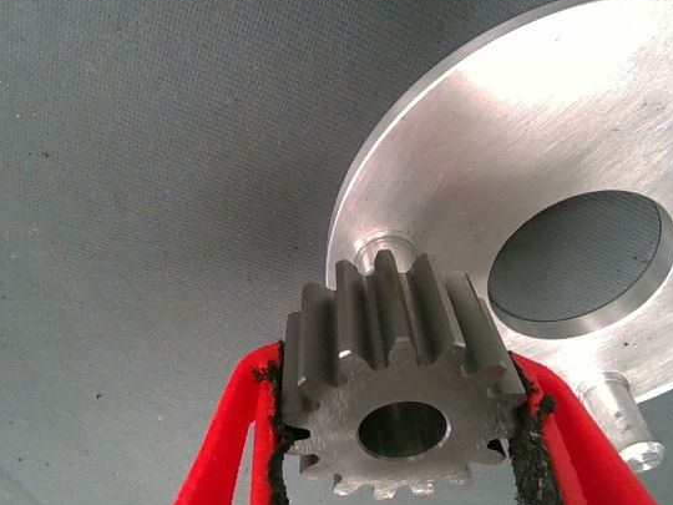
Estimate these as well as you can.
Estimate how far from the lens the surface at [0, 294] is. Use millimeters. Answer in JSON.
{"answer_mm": 133}
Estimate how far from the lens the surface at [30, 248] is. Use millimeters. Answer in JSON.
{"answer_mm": 125}
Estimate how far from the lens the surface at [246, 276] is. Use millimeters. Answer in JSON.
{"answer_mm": 132}
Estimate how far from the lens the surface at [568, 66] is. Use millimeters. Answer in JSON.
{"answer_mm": 97}
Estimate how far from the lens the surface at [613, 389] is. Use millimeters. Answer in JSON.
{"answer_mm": 150}
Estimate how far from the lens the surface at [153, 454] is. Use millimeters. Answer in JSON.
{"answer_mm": 178}
